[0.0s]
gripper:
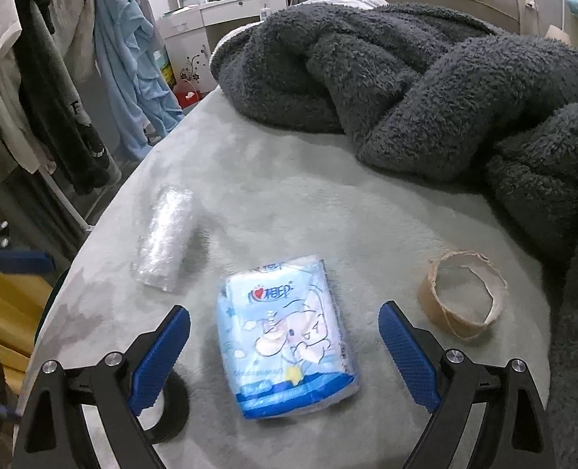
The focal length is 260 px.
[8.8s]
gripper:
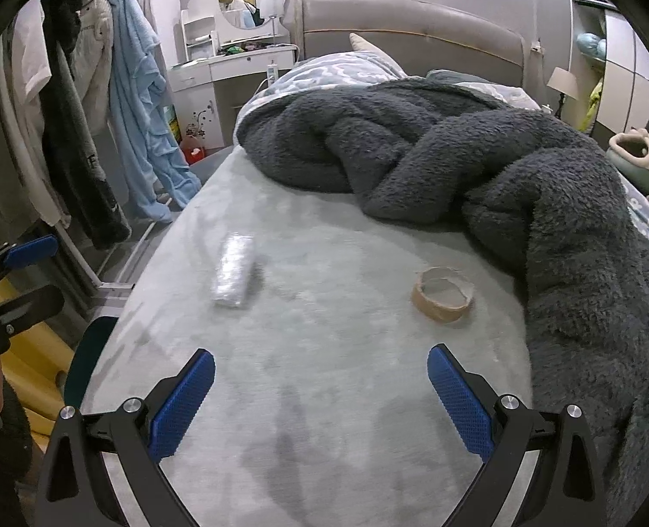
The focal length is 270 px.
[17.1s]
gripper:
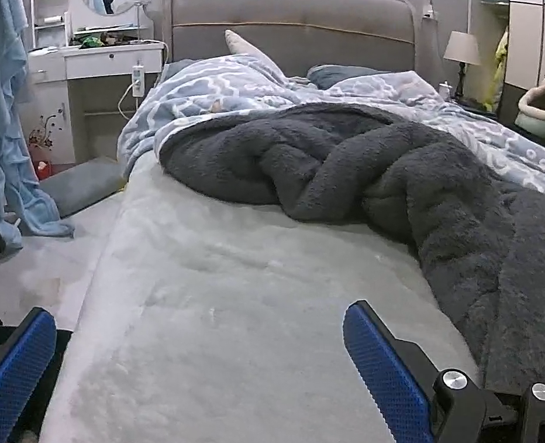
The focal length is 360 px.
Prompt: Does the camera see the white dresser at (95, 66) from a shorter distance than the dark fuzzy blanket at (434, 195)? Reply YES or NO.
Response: NO.

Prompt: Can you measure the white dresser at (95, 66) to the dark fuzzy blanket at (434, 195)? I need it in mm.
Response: 1605mm.

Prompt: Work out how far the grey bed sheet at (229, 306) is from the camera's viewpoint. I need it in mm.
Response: 368mm.

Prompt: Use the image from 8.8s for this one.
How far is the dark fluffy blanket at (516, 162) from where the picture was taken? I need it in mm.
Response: 169mm.

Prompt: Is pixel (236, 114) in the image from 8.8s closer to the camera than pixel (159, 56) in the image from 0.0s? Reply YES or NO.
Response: NO.

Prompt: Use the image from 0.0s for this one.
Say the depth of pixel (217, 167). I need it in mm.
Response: 221mm.

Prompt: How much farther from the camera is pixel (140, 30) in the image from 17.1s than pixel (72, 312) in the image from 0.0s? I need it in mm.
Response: 1473mm.

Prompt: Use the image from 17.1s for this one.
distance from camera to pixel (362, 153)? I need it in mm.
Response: 494mm.

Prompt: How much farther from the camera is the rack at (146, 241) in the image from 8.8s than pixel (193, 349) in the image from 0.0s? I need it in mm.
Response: 868mm.

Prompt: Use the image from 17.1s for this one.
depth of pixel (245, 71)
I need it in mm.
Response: 1196mm.

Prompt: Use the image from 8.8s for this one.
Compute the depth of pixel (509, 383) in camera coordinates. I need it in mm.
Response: 153mm.

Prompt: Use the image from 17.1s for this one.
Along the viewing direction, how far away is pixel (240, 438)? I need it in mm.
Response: 233mm.

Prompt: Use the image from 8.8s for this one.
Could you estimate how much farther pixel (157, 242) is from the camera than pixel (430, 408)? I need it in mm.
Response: 834mm.

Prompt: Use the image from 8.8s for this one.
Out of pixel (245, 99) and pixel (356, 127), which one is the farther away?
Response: Pixel (245, 99).

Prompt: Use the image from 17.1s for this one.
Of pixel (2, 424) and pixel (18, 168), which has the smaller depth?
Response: Pixel (2, 424).

